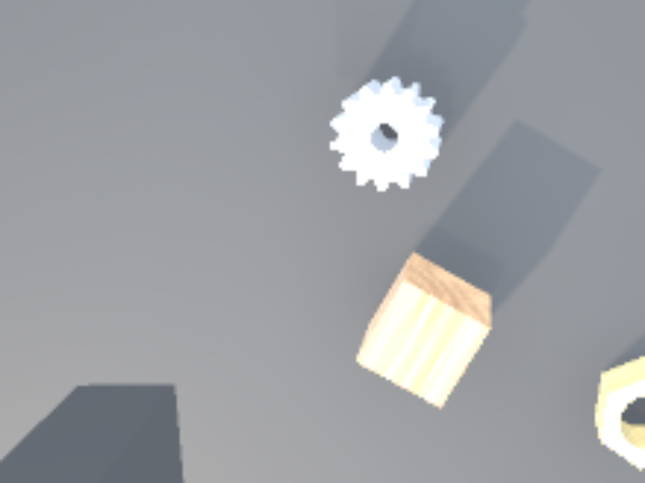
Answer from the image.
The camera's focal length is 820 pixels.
Could you check if the gear @ (378,151) is closer to the camera than 9.1 cm? Reply YES or NO.
Answer:
NO
What is the distance between the camera and the spot at (596,207) in centimetres?
Answer:
23
In this picture, how far from the camera is the cube @ (425,331) in centimetres?
Answer:
22
please estimate depth for the nut @ (617,396)
(Unit: centimetres)
Answer:
23
Is the spot at (590,396) less than 20 cm out from the lens? Reply YES or NO.
Answer:
NO
